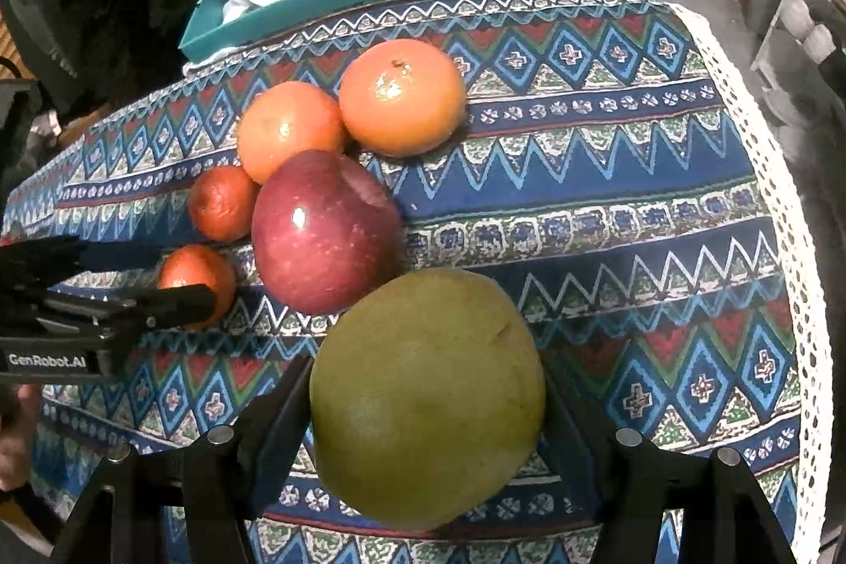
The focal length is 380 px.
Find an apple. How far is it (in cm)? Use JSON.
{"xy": [325, 231], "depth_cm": 13.7}
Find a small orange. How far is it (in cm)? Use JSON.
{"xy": [292, 118], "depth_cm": 17.3}
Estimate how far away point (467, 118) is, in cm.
21.0
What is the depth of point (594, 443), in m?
0.070
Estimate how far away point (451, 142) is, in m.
0.208
